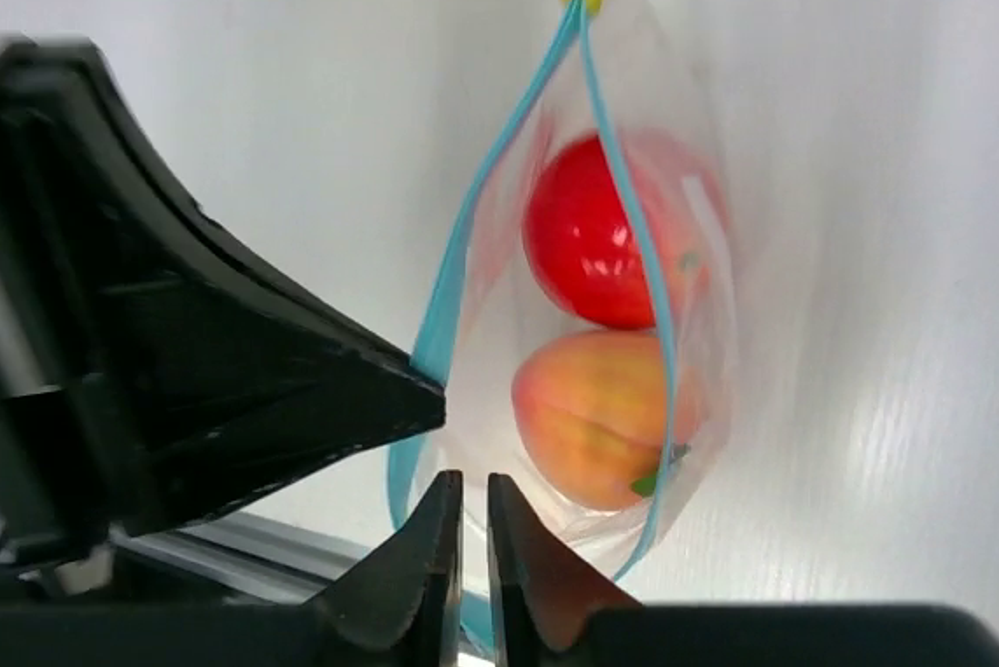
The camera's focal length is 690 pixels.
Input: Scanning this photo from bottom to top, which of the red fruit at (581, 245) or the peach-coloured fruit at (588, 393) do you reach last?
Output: the red fruit
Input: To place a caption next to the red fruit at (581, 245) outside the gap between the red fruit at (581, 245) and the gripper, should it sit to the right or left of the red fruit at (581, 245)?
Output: right
